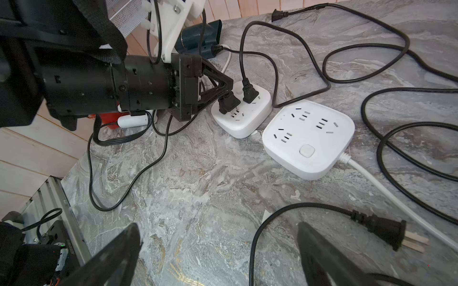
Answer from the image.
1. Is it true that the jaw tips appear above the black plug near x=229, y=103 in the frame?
No.
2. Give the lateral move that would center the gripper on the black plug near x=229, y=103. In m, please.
Around 0.015 meters right.
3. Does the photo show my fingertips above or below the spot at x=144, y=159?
The fingertips appear below the spot at x=144, y=159 in the photo.
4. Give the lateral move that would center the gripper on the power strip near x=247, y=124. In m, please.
Around 0.045 meters right.
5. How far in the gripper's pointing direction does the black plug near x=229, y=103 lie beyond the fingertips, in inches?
Estimated 8.5 inches.
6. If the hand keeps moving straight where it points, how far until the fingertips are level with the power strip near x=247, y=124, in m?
0.194 meters or so.
